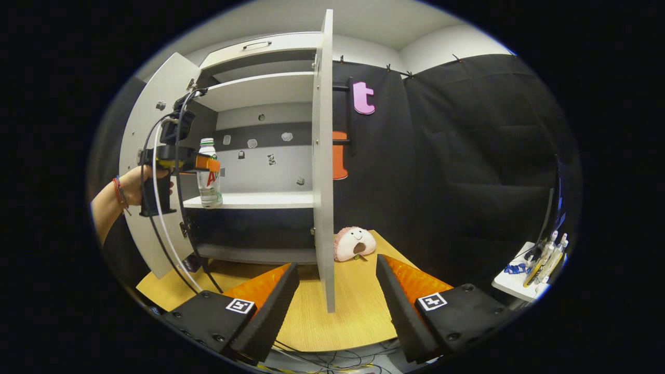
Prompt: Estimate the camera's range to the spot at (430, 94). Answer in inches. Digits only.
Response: 34.1

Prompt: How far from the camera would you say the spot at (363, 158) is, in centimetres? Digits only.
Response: 104.2

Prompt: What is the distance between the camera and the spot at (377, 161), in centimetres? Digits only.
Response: 105.9

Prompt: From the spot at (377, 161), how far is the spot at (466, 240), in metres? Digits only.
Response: 0.856

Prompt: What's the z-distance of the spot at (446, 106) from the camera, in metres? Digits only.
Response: 0.781

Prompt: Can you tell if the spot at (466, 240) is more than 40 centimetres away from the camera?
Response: Yes

